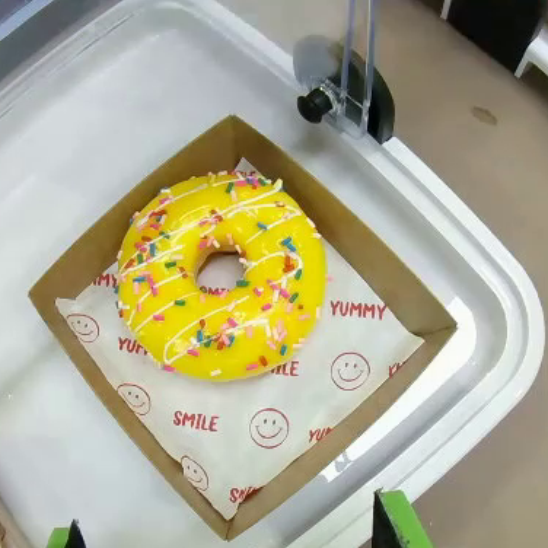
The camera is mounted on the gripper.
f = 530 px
Can the hand, opened 30 centimetres, get around the shallow square brown cardboard box at (232, 140)? Yes or no?
Answer: Yes
Would you say the yellow donut is wider than 20 centimetres? Yes or no?
Answer: No
How far from the camera would you say the yellow donut is? (Unit: cm) Leave out the unit.
Answer: 21.1
Let me know the depth of the shallow square brown cardboard box at (232, 140). (Unit: cm) Leave out the unit.
Answer: 24.1
